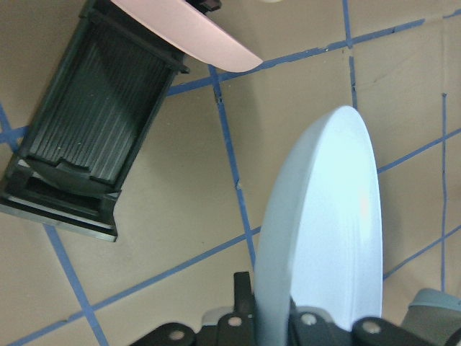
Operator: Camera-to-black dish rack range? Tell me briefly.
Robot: I'd say 36.7 centimetres.
